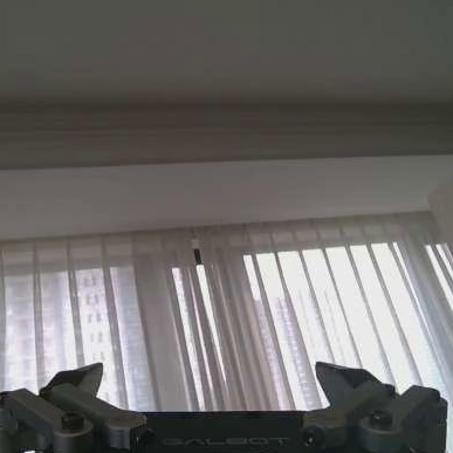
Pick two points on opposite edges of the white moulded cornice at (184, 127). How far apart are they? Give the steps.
Actual size ≈ 25.9 cm
Opposite edges: (184, 105), (185, 162)
Size in pixels = sqrt((185 - 184)^2 + (162 - 105)^2) = 57 px
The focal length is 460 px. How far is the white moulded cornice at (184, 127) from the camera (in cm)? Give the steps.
Distance from the camera = focal length * actual size / size in pixels = 460 * 25.9 / 57 = 209.0 cm
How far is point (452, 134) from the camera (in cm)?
236.7
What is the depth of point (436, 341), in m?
2.957
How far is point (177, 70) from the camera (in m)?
1.833
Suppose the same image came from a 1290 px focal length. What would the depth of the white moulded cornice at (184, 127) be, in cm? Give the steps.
Distance from the camera = focal length * actual size / size in pixels = 1290 * 25.9 / 57 = 586.2 cm
